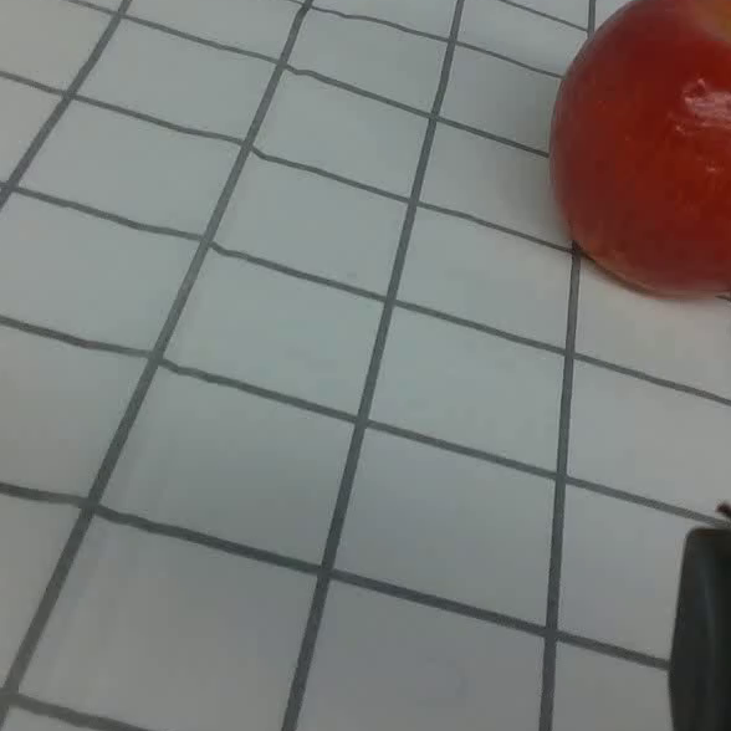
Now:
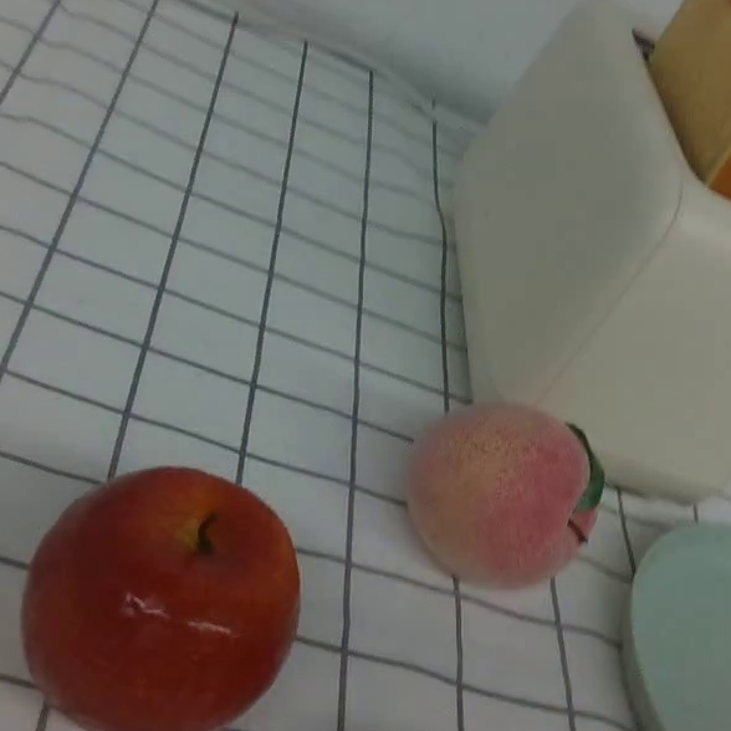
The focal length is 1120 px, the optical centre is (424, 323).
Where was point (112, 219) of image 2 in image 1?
out of view
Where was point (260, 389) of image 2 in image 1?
hidden
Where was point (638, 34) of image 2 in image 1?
out of view
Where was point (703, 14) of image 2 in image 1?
out of view
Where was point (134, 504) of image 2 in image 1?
out of view
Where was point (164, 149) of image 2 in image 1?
out of view
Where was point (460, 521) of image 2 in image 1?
out of view
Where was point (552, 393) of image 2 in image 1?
out of view
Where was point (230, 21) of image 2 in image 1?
out of view
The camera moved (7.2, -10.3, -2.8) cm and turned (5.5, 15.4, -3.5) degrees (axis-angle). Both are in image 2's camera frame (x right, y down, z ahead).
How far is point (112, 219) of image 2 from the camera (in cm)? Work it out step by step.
Match in image 1: out of view, so can't triangulate
Depth by eye ≈ 54.0 cm
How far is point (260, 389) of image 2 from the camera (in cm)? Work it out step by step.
Match in image 1: hidden, so can't triangulate
Depth by eye ≈ 50.3 cm
